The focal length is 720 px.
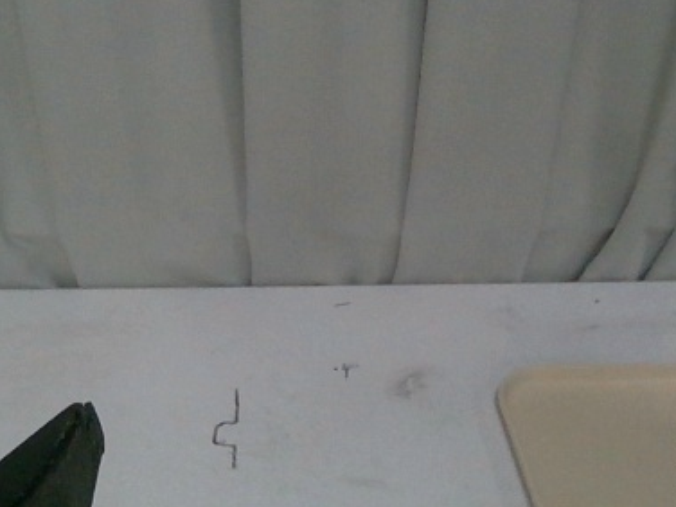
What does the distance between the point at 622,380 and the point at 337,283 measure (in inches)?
9.08

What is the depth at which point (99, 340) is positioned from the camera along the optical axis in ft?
1.767

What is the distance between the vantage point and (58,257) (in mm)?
572

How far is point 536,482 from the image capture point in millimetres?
426

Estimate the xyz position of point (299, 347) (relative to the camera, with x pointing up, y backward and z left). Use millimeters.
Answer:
(-71, -538, 29)

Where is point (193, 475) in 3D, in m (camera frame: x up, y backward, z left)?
(-0.133, -0.425, 0.087)

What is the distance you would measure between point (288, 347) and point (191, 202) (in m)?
0.132

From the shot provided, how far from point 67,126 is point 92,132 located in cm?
1.7

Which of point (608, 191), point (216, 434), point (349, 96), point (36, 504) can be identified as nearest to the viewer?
point (36, 504)

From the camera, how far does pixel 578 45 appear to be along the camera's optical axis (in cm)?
49.3

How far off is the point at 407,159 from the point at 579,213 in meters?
0.154

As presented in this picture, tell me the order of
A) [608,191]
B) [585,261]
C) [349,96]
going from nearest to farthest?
[349,96] < [608,191] < [585,261]

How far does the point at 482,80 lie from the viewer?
0.487 meters

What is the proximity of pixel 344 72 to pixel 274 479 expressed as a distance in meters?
0.263

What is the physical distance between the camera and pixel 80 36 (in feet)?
1.492

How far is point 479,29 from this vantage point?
1.530 ft

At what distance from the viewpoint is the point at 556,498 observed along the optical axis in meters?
0.415

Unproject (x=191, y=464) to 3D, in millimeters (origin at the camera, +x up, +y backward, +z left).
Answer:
(-128, -432, 89)

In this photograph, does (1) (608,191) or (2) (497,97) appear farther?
(1) (608,191)

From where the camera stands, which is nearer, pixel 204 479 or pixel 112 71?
pixel 204 479

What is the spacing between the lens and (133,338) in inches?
21.32

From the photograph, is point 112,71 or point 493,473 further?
point 112,71

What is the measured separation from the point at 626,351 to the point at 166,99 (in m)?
0.383
